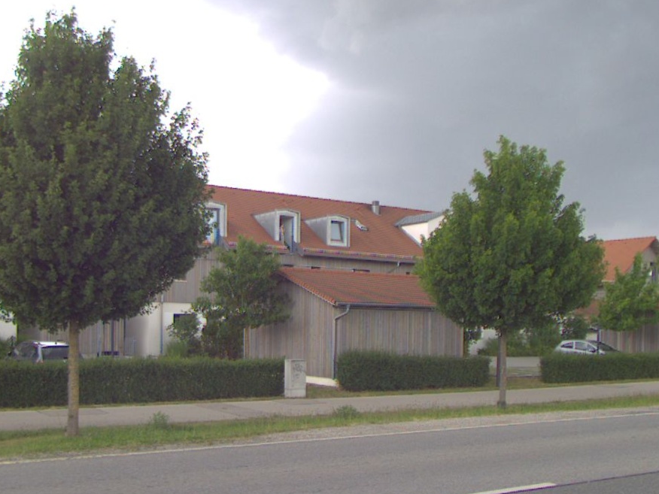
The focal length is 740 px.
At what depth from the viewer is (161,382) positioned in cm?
2025

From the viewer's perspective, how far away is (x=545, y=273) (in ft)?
63.6

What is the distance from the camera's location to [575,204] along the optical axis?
2083 centimetres

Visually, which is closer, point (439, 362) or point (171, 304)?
point (439, 362)

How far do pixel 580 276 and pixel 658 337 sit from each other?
86.5 feet

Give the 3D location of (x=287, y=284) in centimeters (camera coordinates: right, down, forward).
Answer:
(-160, 135, 2807)

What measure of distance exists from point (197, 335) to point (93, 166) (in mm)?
25952

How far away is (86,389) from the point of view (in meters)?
18.9

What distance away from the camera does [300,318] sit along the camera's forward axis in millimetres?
27384

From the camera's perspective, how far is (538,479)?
25.0ft

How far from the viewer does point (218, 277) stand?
26304 millimetres

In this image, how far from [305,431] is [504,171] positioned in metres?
10.9

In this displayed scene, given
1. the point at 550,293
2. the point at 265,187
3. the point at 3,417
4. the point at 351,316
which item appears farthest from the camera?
the point at 265,187

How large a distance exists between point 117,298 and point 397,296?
15.8 m

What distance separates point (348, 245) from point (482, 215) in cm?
2566

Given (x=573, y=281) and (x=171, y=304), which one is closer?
(x=573, y=281)

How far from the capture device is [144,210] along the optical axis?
11593 mm

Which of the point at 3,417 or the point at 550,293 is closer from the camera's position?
the point at 3,417

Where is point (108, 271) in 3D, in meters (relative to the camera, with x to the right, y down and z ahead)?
(-3.50, 0.34, 11.45)

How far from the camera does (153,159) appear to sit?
1267cm

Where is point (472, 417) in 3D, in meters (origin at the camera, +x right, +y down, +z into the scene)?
(2.53, 2.97, 13.81)

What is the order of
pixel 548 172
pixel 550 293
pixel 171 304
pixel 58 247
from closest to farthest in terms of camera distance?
pixel 58 247, pixel 550 293, pixel 548 172, pixel 171 304

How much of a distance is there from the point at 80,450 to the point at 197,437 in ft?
8.09
